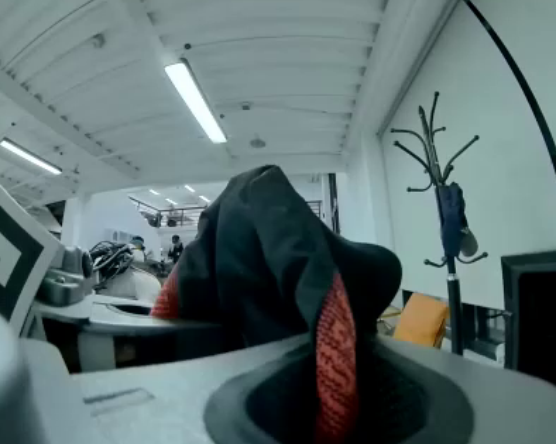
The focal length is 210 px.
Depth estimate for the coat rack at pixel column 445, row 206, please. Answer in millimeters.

Somewhere near 600 mm.

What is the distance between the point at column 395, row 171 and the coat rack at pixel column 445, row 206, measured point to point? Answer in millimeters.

About 1540 mm, straight-line.

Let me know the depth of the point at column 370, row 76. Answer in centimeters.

It's roughly 167.3 cm from the lens.

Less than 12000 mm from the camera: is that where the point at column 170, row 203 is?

yes

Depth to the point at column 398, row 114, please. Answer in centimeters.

Roughly 175.2 cm.

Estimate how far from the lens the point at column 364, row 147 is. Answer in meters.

Somewhere near 2.361 m.

